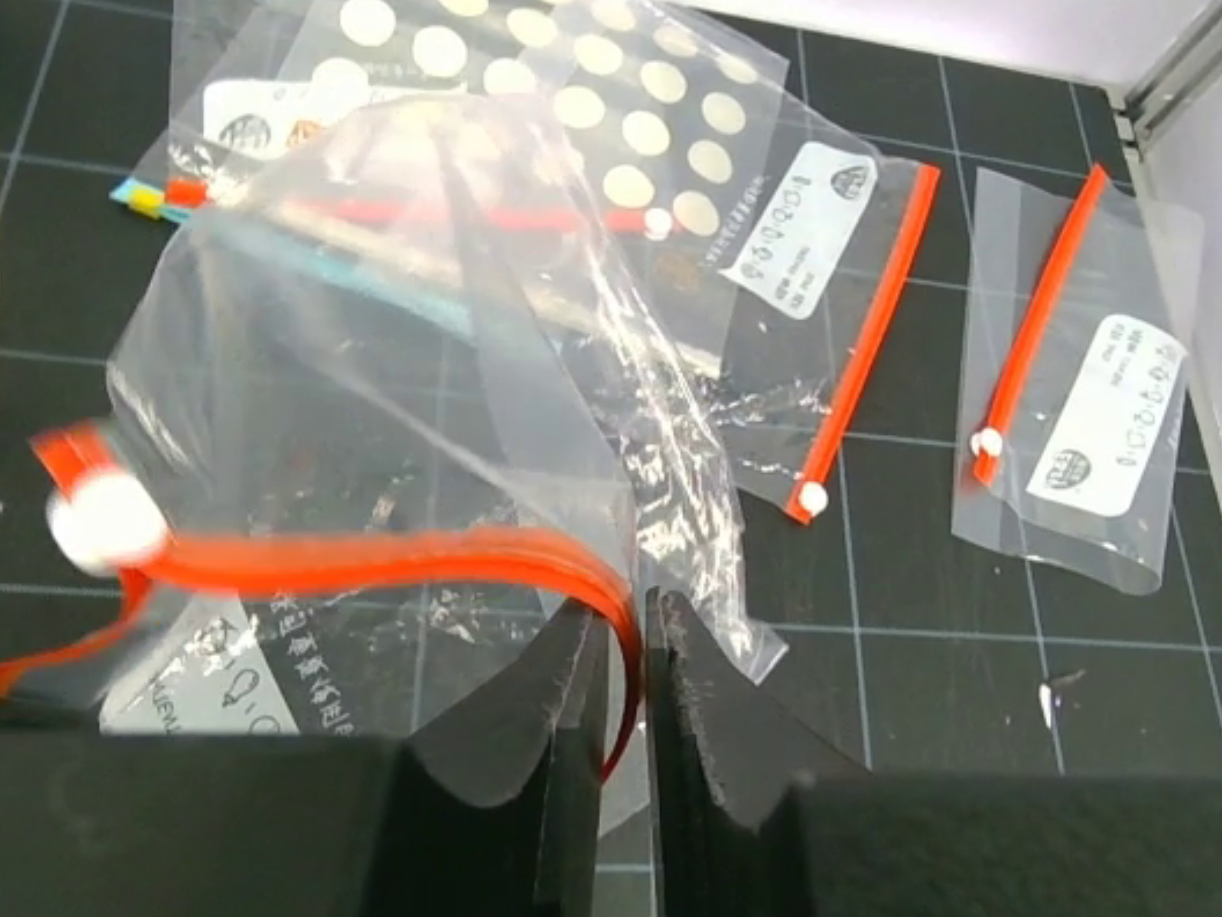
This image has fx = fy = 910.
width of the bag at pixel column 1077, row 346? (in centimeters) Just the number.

13.1

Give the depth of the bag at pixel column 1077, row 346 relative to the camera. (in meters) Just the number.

0.534

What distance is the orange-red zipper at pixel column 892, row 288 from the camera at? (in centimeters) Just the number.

51.7

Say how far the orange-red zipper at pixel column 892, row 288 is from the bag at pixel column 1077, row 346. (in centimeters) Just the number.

12.0

